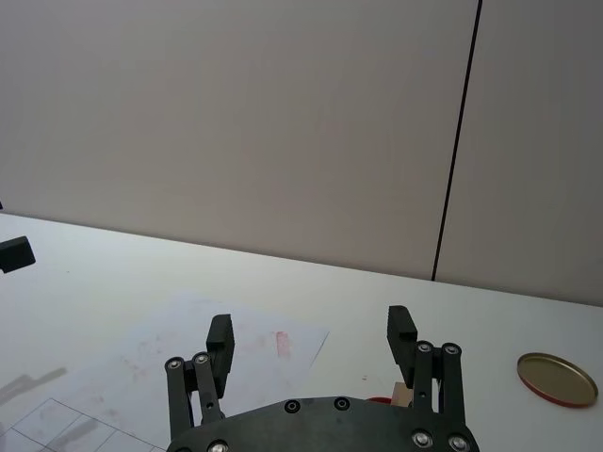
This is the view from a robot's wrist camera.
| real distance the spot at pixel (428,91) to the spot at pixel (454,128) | 5.6 cm |
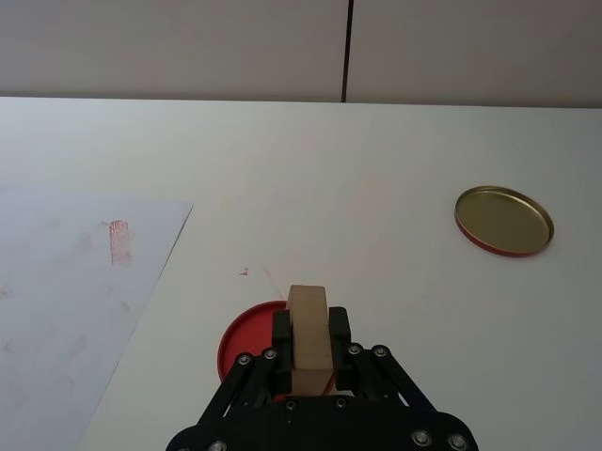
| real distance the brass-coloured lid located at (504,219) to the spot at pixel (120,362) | 27.1 cm |
